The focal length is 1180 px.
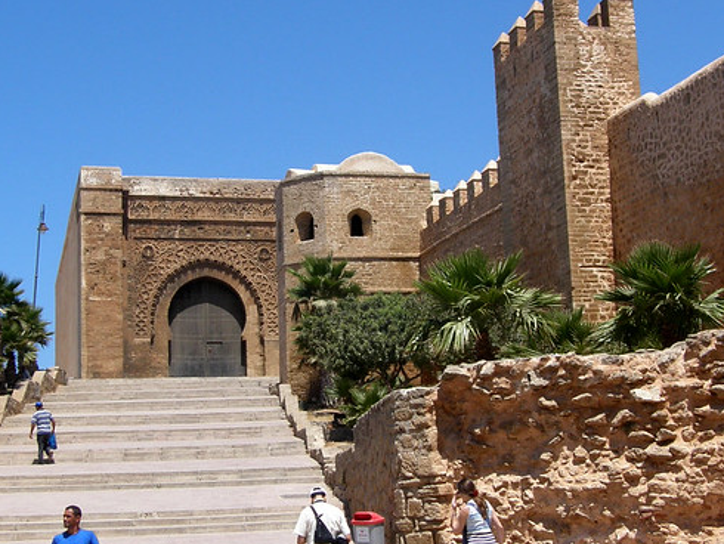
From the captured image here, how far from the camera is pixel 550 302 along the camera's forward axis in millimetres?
16015

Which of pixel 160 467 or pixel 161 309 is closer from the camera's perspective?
pixel 160 467

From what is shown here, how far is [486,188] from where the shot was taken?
2411 centimetres

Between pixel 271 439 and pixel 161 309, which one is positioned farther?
pixel 161 309

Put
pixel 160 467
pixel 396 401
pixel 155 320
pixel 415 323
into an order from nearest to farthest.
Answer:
pixel 396 401 < pixel 160 467 < pixel 415 323 < pixel 155 320

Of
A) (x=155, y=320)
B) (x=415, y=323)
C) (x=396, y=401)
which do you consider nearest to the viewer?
(x=396, y=401)

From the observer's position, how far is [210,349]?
32331 mm

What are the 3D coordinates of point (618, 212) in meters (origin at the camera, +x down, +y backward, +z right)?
(-0.99, -19.34, 4.22)

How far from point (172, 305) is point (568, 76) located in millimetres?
15795

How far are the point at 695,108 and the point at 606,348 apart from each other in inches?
226

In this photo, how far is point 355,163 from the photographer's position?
94.9 ft

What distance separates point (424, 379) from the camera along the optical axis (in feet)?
67.4

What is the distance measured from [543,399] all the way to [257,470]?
8.06m

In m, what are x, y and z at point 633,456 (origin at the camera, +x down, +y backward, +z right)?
(1.40, -8.95, 2.06)

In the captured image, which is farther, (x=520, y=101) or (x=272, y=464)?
(x=520, y=101)

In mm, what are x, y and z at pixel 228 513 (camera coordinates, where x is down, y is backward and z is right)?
(2779, -13608, -1538)

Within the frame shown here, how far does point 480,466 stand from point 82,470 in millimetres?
9186

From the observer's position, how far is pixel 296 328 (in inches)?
1008

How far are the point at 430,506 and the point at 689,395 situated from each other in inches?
85.1

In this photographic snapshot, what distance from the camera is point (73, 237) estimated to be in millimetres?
33385

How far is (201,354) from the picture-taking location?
32210 mm

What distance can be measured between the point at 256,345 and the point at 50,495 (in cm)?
1706

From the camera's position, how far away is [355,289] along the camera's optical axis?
25.4m
